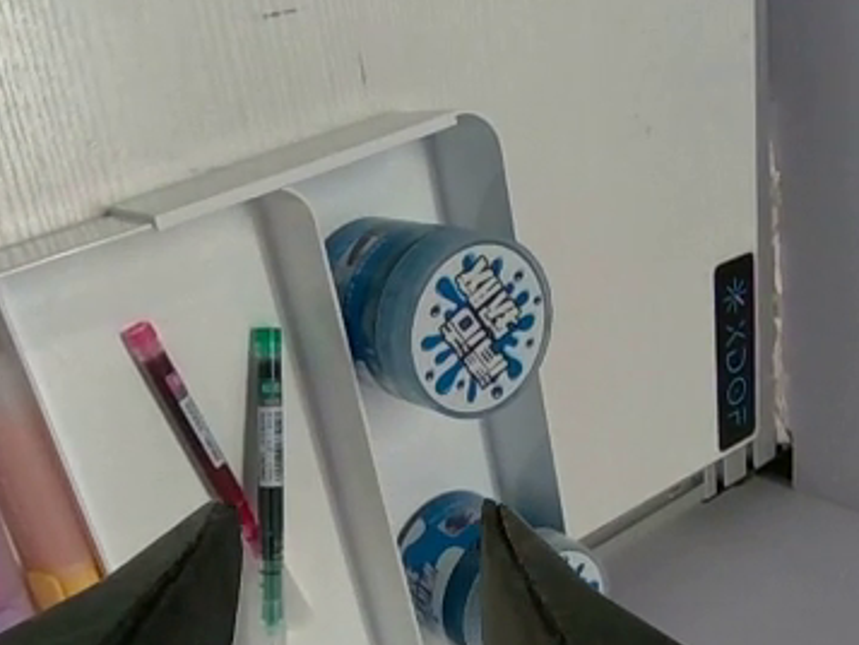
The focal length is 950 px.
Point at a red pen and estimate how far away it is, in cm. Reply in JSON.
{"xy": [184, 429], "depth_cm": 33.6}
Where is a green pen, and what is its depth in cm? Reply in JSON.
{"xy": [263, 463], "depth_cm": 35.5}
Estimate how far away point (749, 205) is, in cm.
50.1
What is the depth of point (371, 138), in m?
0.321
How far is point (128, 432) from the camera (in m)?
0.331
